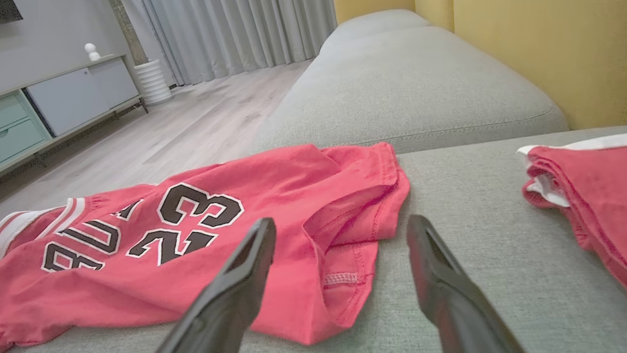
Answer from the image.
Query: Tell me how far into the scene point [329, 119] sits, measured from the camera.
Result: 59.7 centimeters.
Query: What depth does the camera see point [558, 194] at?
Result: 19.8 centimeters.
Query: Compute the depth of point [226, 7] in camera coordinates.
Result: 346.2 centimeters.
Query: How far do you reckon point [226, 7] is from point [167, 309]?
Result: 377.9 centimeters.
